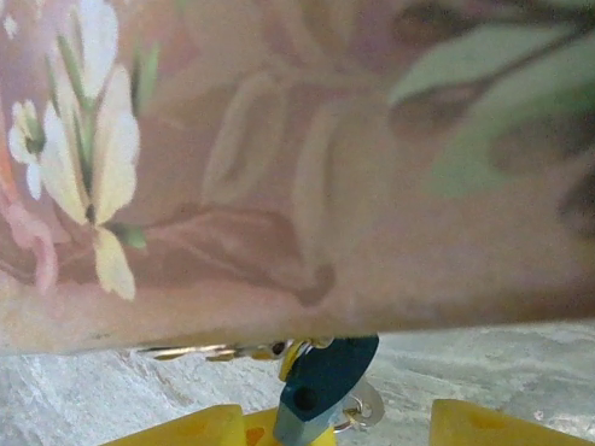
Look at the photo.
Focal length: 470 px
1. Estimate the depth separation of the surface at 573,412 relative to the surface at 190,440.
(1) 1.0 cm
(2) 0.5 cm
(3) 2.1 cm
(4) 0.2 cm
3
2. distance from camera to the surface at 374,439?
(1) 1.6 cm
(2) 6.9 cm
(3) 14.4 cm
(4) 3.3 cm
3
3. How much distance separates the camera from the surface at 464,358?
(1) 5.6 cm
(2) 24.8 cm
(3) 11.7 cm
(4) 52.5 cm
3
